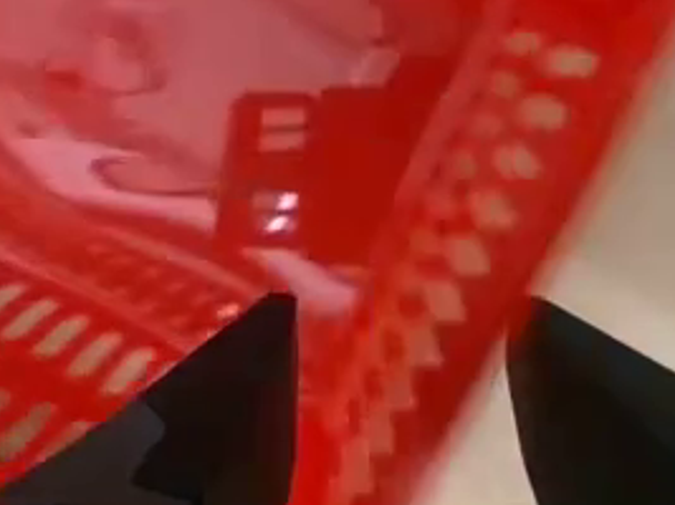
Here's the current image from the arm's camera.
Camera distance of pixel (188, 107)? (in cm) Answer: 16.0cm
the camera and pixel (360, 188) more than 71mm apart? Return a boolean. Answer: true
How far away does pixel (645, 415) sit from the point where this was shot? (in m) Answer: 0.072m
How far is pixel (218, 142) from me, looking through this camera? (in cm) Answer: 16.0cm
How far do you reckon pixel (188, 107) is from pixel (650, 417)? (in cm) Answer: 11.3cm
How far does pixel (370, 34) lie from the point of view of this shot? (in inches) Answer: 5.9in
